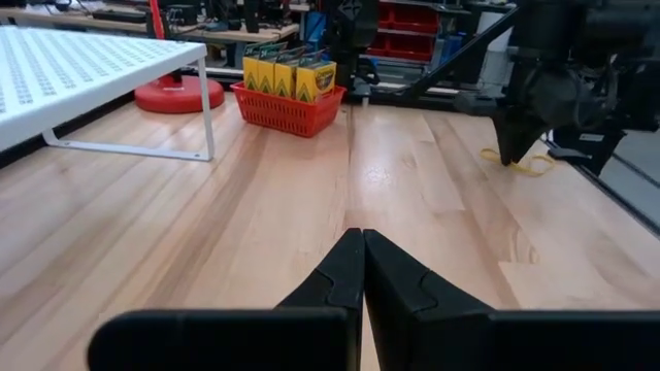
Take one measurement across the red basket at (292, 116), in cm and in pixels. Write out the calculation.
True span ≈ 15.5 cm
Opposite edges: (239, 108), (336, 112)
Apparent span = √((336 - 239)² + (112 - 108)²) = 97 px
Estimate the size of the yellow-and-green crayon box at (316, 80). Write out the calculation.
True span ≈ 5.4 cm
Opposite edges: (316, 63), (316, 101)
Apparent span = 101 - 63 = 38 px
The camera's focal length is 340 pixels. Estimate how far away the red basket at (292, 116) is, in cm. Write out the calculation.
Distance = focal length · true span / apparent span = 340 · 15.5 / 97 = 54.3 cm
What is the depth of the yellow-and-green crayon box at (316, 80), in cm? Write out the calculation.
Distance = focal length · true span / apparent span = 340 · 5.4 / 38 = 48.3 cm
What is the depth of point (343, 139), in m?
0.511
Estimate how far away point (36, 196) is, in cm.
33.6
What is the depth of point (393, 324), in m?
0.071
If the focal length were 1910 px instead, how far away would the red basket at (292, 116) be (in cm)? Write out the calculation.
Distance = focal length · true span / apparent span = 1910 · 15.5 / 97 = 305.2 cm
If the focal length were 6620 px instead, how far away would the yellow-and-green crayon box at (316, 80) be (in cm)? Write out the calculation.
Distance = focal length · true span / apparent span = 6620 · 5.4 / 38 = 940.7 cm
